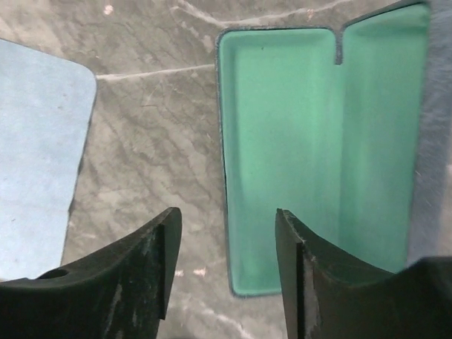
How far in front of the tool tip does the teal case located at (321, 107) sit along the tool axis, ignoring sideways offset in inches?
3 inches

Is the teal case right of the gripper or left of it?
right

With a tolerance of 2 inches, is the gripper pointed at the light-blue cloth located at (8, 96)?
no

Please tell me the depth of the light-blue cloth as seen from the camera. Give it in inches.
7 inches

